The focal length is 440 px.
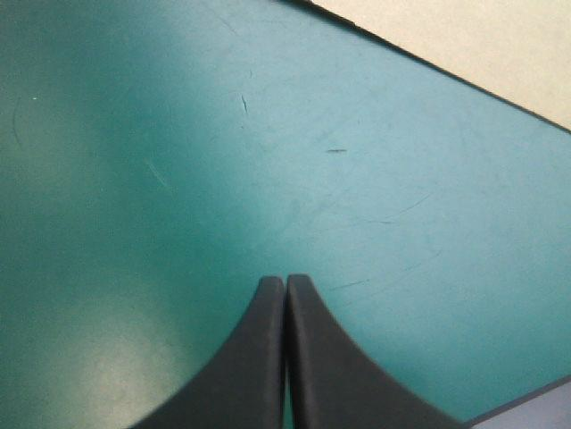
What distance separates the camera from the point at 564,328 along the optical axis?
19.4 centimetres

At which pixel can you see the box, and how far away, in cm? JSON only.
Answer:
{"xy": [464, 36], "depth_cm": 22.5}

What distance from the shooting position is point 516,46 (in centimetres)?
22.2

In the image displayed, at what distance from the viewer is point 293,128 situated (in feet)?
0.72

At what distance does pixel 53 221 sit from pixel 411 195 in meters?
0.17

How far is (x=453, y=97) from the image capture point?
0.718 ft

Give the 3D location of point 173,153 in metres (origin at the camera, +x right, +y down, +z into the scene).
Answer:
(-0.054, -0.020, 0.220)

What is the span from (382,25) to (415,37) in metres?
0.02

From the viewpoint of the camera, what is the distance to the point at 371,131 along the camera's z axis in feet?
0.71

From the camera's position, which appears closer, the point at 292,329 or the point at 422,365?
the point at 292,329

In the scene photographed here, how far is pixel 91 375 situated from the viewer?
20.0cm

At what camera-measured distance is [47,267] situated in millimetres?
211

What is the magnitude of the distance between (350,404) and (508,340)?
0.532ft

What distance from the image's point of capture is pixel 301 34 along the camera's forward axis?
9.07 inches

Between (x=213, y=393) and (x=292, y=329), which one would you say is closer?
(x=213, y=393)

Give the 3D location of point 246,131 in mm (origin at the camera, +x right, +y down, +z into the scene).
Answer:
(-18, -30, 220)

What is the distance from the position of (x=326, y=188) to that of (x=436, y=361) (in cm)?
9.0
